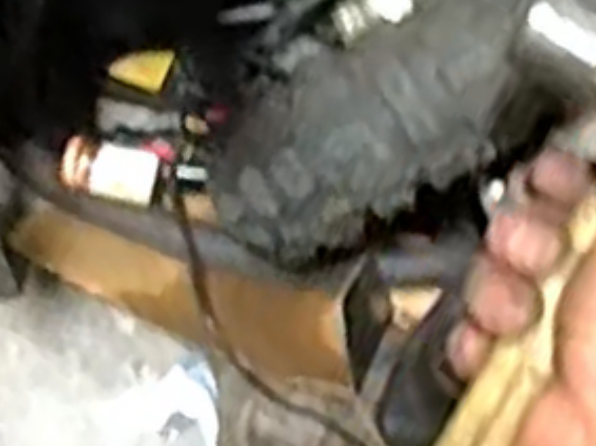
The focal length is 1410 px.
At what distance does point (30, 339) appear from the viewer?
0.917 meters

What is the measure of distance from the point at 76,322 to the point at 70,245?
2.24 inches

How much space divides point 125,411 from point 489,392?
0.482 meters

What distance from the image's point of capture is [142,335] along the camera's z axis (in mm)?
901

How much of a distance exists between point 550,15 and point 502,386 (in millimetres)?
144

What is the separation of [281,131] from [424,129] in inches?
2.80

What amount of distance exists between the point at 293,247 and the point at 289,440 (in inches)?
6.54

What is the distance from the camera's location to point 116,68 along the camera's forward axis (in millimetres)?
959

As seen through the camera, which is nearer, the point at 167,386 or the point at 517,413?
the point at 517,413

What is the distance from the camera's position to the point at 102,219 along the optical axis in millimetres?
891

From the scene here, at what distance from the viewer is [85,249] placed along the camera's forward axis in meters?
0.881

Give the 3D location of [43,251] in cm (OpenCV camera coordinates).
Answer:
(-16.1, 1.8, 88.5)

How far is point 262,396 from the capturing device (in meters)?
0.850

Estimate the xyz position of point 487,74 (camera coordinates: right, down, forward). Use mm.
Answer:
(86, -68, 652)

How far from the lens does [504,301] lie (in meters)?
0.459

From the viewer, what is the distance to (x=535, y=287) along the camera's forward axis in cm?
46.1

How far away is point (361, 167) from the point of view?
0.670 m

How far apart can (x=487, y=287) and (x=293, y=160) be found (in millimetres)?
231

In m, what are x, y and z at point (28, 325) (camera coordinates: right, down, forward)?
(-0.177, 0.067, 0.922)
